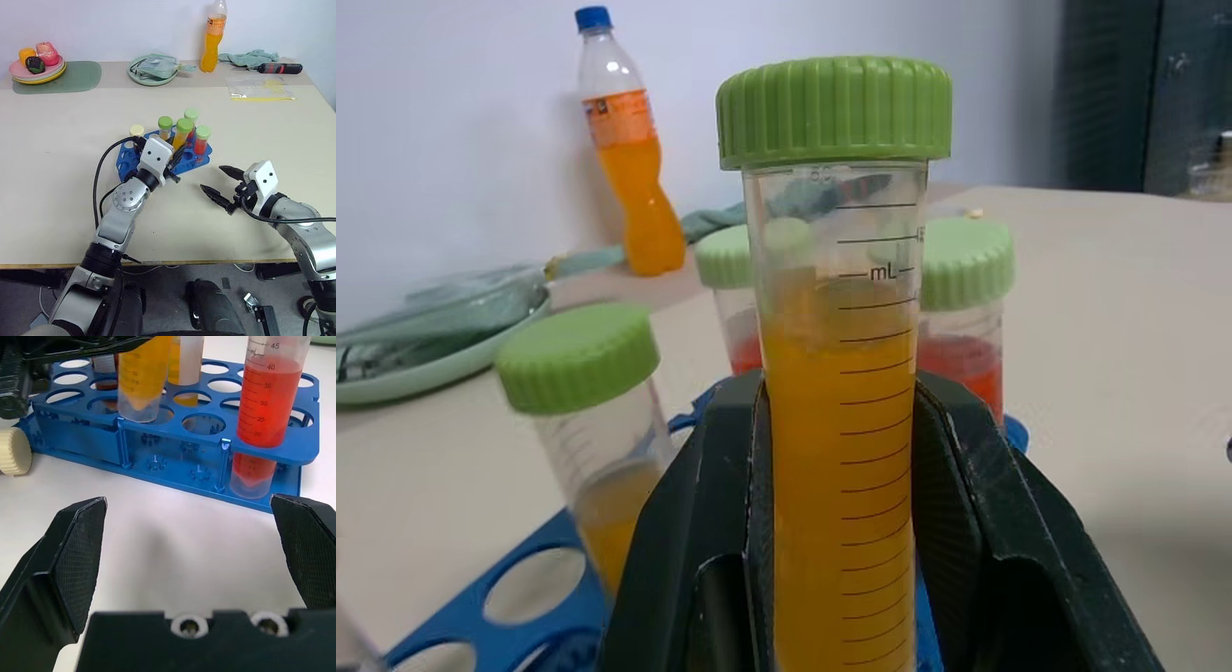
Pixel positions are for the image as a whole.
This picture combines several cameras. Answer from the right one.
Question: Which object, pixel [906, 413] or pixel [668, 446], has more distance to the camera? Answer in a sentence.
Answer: Between pixel [906, 413] and pixel [668, 446], the object deeper in the scene is pixel [668, 446].

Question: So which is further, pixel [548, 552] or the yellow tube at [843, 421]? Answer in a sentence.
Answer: Of pixel [548, 552] and the yellow tube at [843, 421], the one with the larger depth is pixel [548, 552].

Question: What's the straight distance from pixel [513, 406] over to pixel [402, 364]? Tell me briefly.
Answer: The estimated distance from pixel [402, 364] to pixel [513, 406] is 383 millimeters.

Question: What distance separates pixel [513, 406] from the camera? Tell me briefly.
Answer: The range from the camera to pixel [513, 406] is 116 millimeters.

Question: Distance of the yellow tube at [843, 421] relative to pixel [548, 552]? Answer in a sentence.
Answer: Taking depth into account, pixel [548, 552] and the yellow tube at [843, 421] are 143 millimeters apart.

